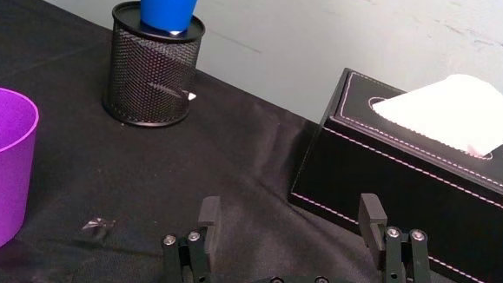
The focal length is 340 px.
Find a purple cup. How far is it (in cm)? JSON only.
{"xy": [6, 164], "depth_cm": 16.1}
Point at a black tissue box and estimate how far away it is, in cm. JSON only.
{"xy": [421, 173], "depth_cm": 25.5}
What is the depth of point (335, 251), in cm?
26.9
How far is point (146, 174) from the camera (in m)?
0.281
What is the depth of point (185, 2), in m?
0.294
